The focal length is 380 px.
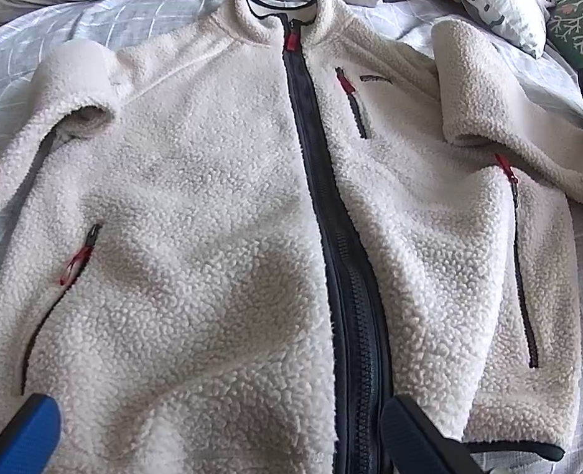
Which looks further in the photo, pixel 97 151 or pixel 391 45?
pixel 391 45

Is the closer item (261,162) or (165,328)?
(165,328)

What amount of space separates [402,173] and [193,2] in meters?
0.479

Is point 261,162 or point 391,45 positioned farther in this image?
point 391,45

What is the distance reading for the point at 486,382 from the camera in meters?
0.231

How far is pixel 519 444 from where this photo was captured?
193 mm

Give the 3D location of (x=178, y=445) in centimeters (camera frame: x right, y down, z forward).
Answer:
(-5.2, 9.9, 15.8)

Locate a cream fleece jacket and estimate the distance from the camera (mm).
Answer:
(210, 245), 254 mm

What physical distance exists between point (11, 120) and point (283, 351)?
488 mm

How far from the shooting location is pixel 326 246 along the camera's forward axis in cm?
23.7

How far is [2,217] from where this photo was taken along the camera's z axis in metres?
0.311

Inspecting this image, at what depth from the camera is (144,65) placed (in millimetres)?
459

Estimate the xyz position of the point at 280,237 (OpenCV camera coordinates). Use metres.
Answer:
(-0.007, 0.001, 0.240)

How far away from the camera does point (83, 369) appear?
0.182m

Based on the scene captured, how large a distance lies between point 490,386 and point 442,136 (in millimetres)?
270

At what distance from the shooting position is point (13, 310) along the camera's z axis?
0.226 m

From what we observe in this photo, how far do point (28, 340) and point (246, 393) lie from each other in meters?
0.161

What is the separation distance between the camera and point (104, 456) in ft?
0.497
